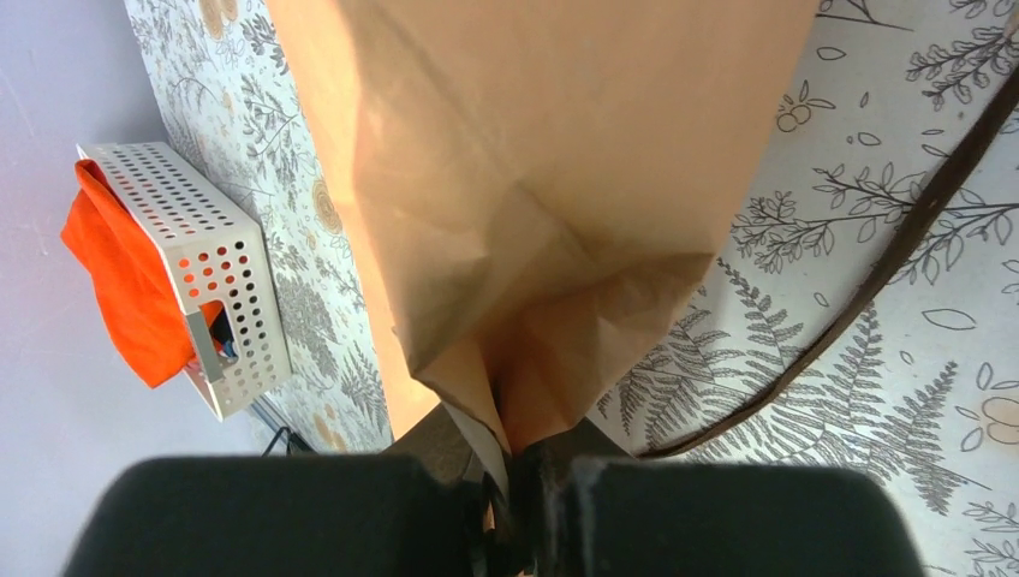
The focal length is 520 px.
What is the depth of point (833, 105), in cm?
13.2
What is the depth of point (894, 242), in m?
0.134
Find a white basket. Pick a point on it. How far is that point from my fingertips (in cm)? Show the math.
Where the fingertips would meet: pixel (511, 358), depth ≈ 14.9 cm
White basket: pixel (203, 233), depth ≈ 44.0 cm
Forward = object depth − fingertip depth = 44.0 − 14.9 = 29.1 cm
Right of the fingertips ≈ -26.4 cm
Down from the fingertips ≈ -7.0 cm
Total distance = √(forward² + right² + down²) = √(29.1² + (-26.4)² + (-7.0)²) = 39.9 cm
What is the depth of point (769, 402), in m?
0.174
